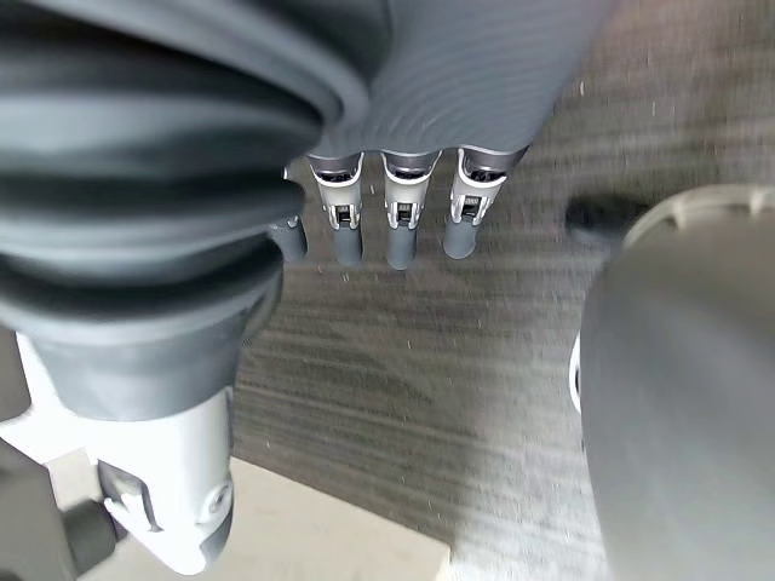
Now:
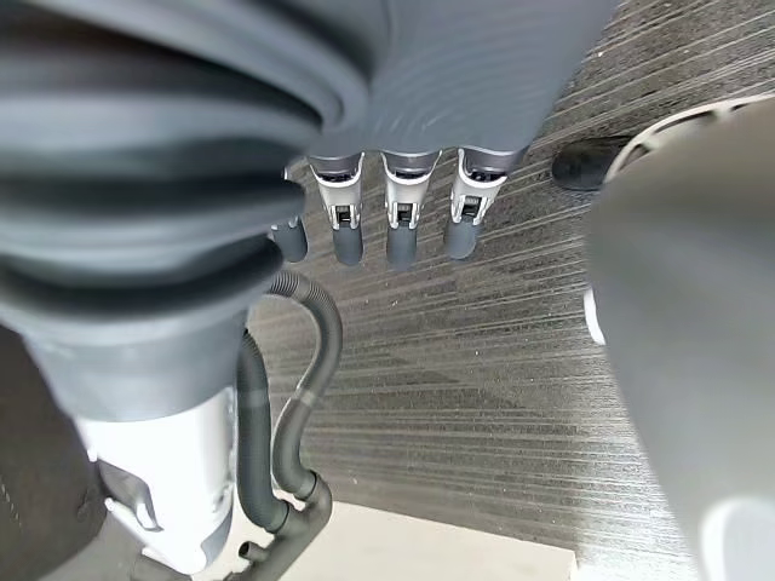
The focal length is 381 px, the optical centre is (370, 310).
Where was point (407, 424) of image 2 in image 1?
[330, 399]
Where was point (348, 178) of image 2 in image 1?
on the gripper
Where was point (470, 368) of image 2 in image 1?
[399, 358]
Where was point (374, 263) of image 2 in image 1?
hidden
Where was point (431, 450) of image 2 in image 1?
[346, 429]
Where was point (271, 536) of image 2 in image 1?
hidden
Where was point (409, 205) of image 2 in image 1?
on the gripper
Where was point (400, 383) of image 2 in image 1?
[332, 358]
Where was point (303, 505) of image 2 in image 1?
hidden
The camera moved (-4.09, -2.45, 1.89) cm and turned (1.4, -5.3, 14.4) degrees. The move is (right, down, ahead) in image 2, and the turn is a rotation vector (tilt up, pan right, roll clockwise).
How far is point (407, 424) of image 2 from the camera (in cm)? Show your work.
Match in image 1: (330, 399)
Lens distortion: small
With the camera's turn undone = (330, 399) rotated by (-1.4, 5.3, -14.4) degrees = (389, 411)
Parallax in x = 389 - 407 = -18 px
Pixels from centre = 389 - 370 = 19 px
Depth = (focal length · move right - pixels from centre · move ahead) / parallax = (381 · (-4.09) - 19 · 1.89) / (-18) = (-1558.29 - 35.91) / (-18) = -1594.2 / (-18) = 88.6 cm
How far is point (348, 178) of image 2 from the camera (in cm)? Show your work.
Match in image 1: it moves with the camera, so can't triangulate
Estimated depth ≈ 11.6 cm
